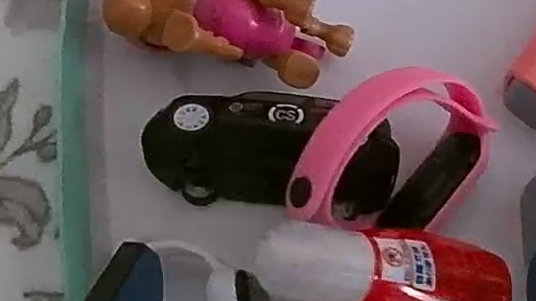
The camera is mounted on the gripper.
<question>If you stood facing the lens, would the small red bottle at pixel column 409, row 280 be on your right compared to the white cap at pixel column 314, row 263?</question>
<answer>no</answer>
<question>To grab the white cap at pixel column 314, row 263 from the side while staying clear of the small red bottle at pixel column 409, row 280, approach from its left or right side, camera's view?</question>
<answer>left</answer>
